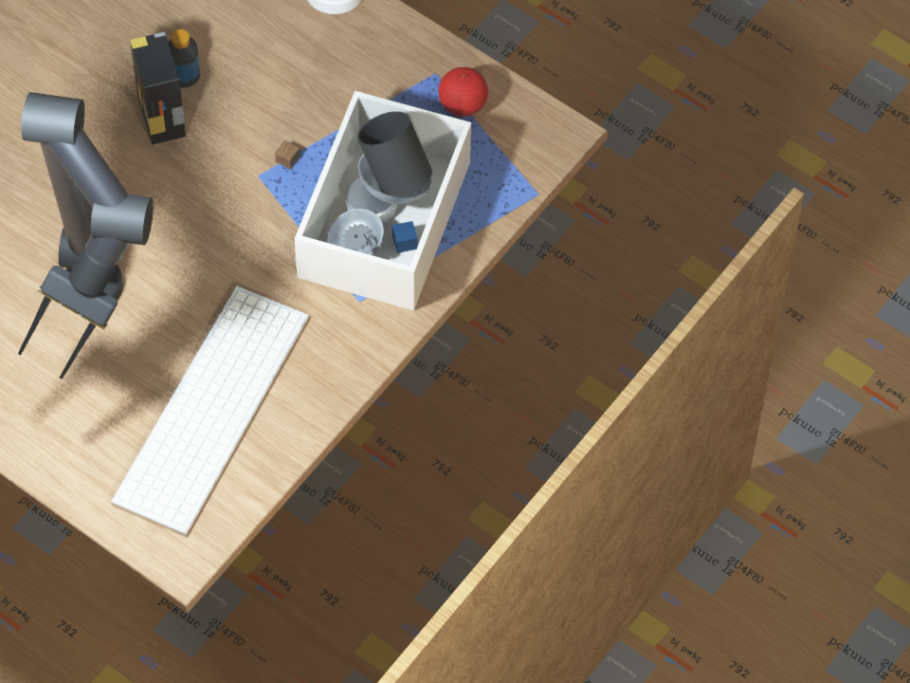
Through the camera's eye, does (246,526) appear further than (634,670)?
No

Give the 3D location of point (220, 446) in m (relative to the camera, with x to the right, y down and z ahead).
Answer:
(-0.369, 0.165, 5.043)

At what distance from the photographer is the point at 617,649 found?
581.6 centimetres

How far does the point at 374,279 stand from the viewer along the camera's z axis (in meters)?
5.141

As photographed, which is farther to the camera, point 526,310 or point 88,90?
point 526,310

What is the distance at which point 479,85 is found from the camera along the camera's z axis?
17.471ft

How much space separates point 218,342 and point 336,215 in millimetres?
310

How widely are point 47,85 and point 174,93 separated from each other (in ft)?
0.928

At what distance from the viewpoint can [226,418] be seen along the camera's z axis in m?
5.067

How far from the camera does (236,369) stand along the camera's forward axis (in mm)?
5116

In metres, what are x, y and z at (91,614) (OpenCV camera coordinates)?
(-0.662, 0.497, 5.840)

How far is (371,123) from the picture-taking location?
5189 mm

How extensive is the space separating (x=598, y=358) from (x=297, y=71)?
1009 mm

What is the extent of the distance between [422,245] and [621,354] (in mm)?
1094

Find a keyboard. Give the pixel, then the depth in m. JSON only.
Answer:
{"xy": [209, 411], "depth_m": 5.074}

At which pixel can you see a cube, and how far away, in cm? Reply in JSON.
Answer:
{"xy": [287, 155], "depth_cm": 529.9}

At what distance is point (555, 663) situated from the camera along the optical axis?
18.058ft

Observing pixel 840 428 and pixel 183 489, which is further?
pixel 840 428

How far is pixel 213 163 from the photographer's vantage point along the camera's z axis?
5327mm
